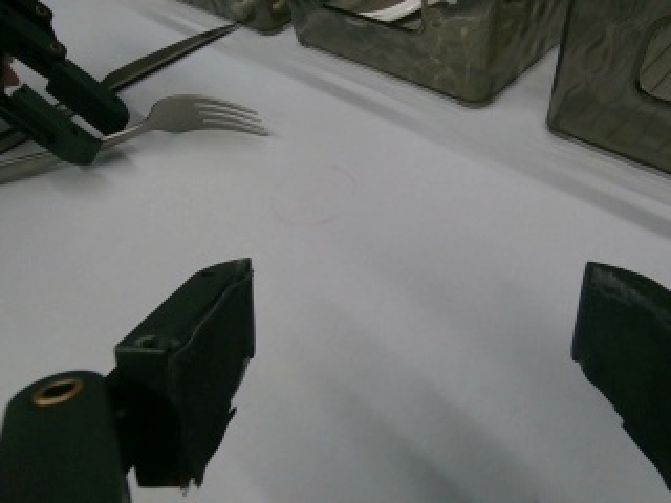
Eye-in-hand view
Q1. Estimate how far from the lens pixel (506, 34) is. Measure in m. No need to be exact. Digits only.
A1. 0.21

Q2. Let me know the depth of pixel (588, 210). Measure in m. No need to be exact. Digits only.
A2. 0.17

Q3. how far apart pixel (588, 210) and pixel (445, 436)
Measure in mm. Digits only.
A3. 107

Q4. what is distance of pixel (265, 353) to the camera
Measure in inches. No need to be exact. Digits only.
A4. 6

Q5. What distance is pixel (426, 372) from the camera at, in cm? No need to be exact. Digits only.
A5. 15

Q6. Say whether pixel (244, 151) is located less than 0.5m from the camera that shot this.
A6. yes

